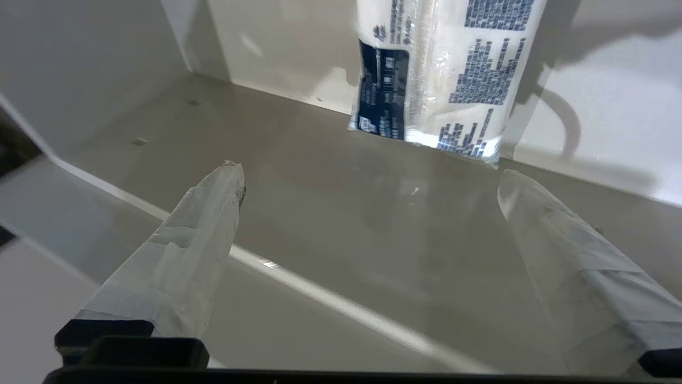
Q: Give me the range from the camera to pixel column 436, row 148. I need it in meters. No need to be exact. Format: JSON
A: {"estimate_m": 0.27}
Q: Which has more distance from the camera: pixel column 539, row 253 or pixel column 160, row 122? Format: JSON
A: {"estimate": "pixel column 160, row 122"}
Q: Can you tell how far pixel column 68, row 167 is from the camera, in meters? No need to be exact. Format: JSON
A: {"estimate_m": 0.27}
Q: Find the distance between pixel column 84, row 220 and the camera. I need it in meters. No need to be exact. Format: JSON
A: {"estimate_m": 0.24}
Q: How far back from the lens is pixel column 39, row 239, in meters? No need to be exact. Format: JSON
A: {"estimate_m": 0.23}
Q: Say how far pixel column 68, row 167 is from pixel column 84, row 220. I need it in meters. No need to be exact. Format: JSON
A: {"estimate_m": 0.06}
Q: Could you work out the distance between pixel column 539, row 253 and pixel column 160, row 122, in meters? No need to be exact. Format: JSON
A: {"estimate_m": 0.31}
